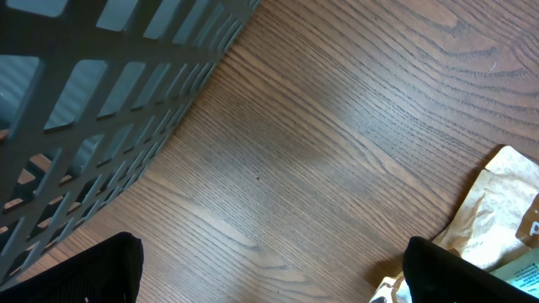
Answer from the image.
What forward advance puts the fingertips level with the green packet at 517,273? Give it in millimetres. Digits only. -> 82
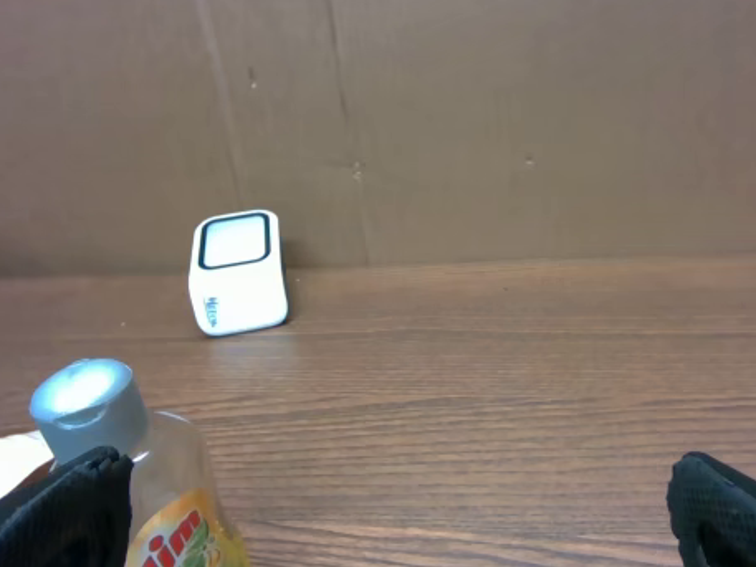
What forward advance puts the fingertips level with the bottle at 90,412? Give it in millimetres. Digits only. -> 66
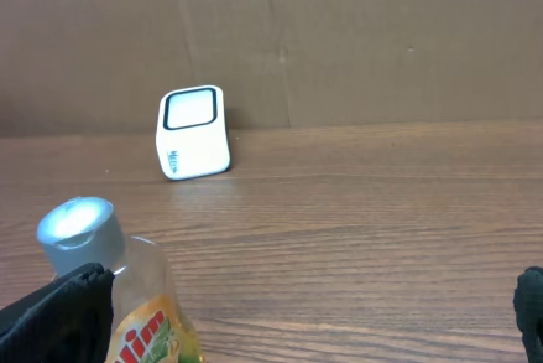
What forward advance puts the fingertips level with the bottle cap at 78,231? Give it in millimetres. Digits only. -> 74
